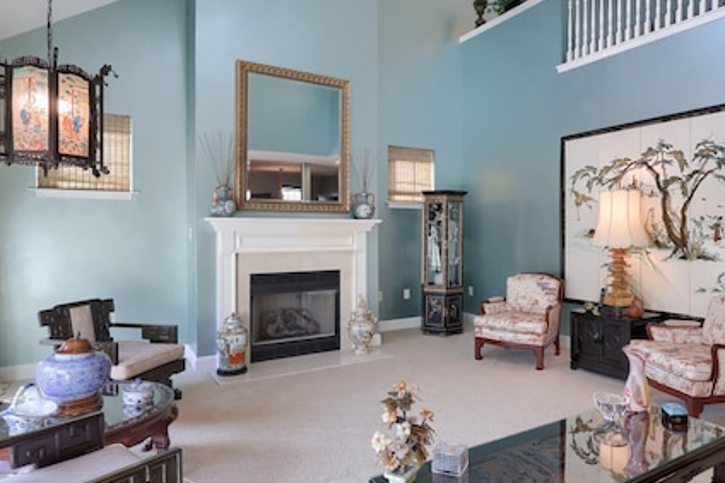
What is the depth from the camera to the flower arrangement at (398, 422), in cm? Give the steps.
Opposite edges: (408, 385), (385, 473)
Actual span across the view ≈ 32.8 cm
Apparent span = √((408 - 385)² + (473 - 385)²) = 91 px
Focal length ≈ 480 px
Distance = focal length · actual span / apparent span = 480 · 32.8 / 91 = 173.0 cm
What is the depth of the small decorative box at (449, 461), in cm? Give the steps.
Opposite edges: (431, 459), (468, 459)
Actual span across the view ≈ 14.2 cm
Apparent span = 468 - 431 = 37 px
Distance = focal length · actual span / apparent span = 480 · 14.2 / 37 = 184.2 cm
